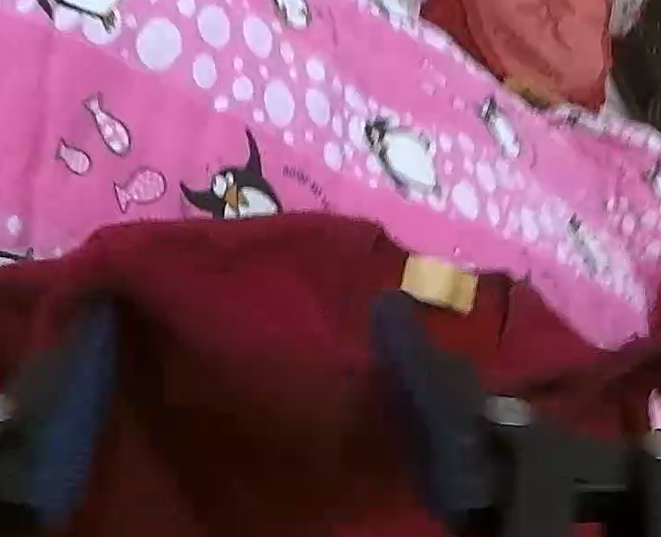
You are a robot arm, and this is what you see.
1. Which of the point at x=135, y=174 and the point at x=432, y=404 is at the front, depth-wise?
The point at x=432, y=404
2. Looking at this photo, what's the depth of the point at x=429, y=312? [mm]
255 millimeters
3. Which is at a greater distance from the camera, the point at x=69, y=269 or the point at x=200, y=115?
The point at x=200, y=115
